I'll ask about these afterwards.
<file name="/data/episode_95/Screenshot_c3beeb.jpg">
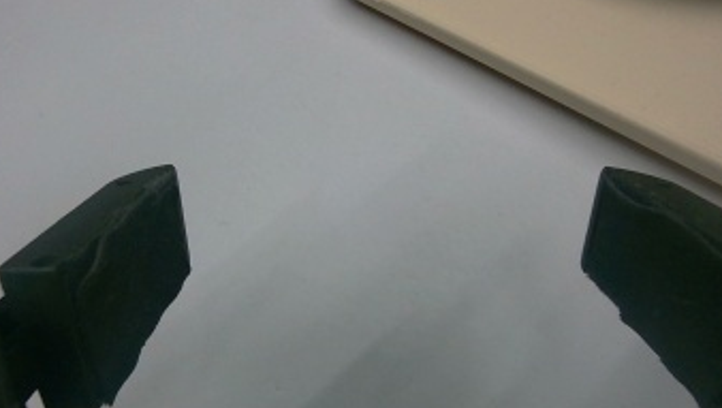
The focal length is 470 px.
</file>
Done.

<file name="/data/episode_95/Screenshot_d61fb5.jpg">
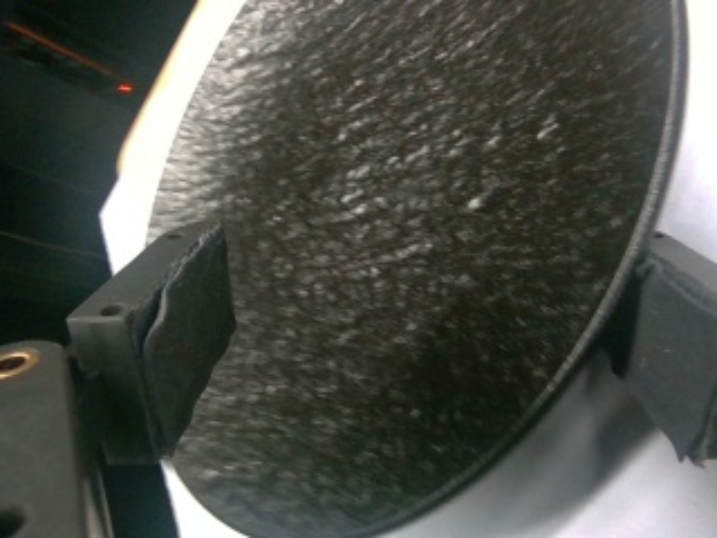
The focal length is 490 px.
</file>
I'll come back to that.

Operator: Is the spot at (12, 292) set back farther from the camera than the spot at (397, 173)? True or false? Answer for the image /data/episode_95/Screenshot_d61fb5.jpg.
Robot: True.
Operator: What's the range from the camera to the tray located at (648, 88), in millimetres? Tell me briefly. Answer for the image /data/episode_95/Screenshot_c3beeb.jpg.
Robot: About 169 mm from the camera.
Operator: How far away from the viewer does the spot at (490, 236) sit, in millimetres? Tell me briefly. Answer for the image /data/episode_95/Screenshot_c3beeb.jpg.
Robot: Close to 144 mm.
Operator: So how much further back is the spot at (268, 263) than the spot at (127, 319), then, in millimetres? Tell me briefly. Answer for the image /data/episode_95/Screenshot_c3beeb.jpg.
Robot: by 75 mm
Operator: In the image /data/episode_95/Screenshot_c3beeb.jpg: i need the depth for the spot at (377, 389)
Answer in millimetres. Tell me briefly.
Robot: Depth: 122 mm.
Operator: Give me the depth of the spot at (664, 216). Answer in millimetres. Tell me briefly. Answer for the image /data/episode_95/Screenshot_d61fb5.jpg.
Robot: I'd estimate 94 mm.
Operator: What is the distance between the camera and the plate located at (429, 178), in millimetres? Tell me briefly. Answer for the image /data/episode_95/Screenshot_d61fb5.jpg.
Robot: It's roughly 126 mm from the lens.
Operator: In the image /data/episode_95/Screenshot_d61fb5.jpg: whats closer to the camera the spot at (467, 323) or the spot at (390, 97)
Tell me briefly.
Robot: The spot at (467, 323) is closer to the camera.
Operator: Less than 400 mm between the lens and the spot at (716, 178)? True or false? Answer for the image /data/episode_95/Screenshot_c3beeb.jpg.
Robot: True.
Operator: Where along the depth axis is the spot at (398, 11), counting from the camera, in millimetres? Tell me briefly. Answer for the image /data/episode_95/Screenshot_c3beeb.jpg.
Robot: That's 208 mm.
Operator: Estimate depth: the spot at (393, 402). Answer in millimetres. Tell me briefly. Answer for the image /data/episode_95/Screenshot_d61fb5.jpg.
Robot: I'd estimate 110 mm.
